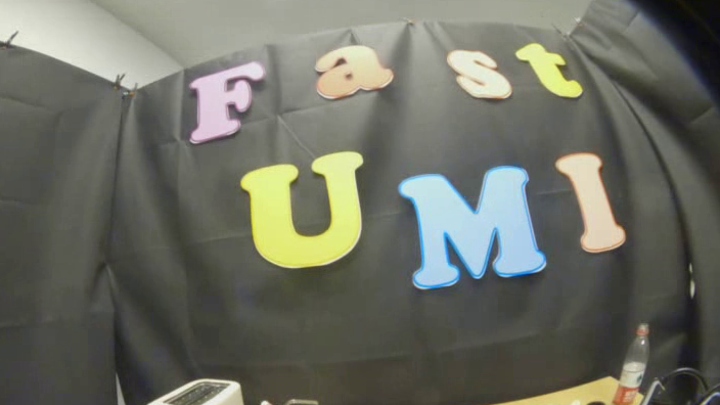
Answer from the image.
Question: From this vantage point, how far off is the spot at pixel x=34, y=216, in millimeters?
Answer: The depth is 617 millimeters.

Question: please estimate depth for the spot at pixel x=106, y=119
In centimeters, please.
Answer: Around 104.0 centimeters.

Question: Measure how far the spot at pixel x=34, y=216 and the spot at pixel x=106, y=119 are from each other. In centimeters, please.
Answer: 62.3 centimeters or so.

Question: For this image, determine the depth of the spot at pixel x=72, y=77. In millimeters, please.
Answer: About 886 millimeters.

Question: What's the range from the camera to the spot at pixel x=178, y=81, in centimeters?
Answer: That's 114.7 centimeters.

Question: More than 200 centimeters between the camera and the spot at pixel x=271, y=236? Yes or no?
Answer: No

